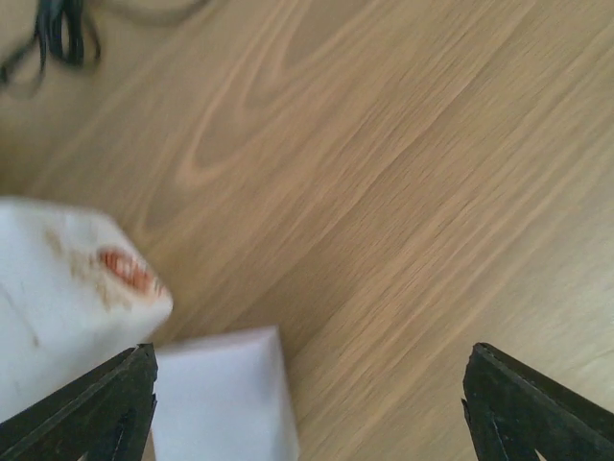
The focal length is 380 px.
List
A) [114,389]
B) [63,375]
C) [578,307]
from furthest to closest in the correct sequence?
[578,307] → [63,375] → [114,389]

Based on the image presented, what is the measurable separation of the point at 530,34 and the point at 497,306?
11.0 centimetres

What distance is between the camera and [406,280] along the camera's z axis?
0.499 ft

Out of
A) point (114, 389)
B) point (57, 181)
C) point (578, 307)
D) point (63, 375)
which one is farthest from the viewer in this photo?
point (57, 181)

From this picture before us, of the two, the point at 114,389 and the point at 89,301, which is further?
the point at 89,301

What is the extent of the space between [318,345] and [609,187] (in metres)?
0.13

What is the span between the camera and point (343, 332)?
0.15 metres

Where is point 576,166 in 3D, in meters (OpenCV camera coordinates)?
(0.105, -0.026, 0.145)

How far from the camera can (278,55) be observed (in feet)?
0.54

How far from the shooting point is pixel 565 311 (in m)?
0.14

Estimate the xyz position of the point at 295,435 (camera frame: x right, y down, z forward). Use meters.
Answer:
(-0.004, 0.083, 0.154)

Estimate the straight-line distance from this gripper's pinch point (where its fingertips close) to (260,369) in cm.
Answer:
4.6

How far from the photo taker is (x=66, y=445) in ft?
0.20

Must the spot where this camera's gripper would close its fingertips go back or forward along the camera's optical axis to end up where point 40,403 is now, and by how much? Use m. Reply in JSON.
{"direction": "back", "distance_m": 0.031}

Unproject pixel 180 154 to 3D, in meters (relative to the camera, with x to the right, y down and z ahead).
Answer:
(-0.056, -0.036, 0.169)

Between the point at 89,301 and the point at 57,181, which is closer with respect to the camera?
the point at 89,301

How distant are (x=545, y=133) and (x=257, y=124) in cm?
11.7

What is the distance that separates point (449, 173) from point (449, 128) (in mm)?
19

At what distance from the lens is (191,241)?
16.6 centimetres

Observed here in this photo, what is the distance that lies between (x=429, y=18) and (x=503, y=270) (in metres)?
0.11

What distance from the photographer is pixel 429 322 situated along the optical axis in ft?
0.49

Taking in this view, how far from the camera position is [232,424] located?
0.14 m

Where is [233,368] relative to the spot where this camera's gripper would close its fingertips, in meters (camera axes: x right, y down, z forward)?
(-0.027, 0.014, 0.041)

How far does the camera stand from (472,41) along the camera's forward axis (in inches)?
6.04

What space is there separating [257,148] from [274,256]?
1.88 inches

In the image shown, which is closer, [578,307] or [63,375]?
[63,375]

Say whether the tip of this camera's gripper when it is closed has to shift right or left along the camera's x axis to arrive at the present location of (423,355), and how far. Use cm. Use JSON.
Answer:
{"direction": "right", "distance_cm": 4.6}
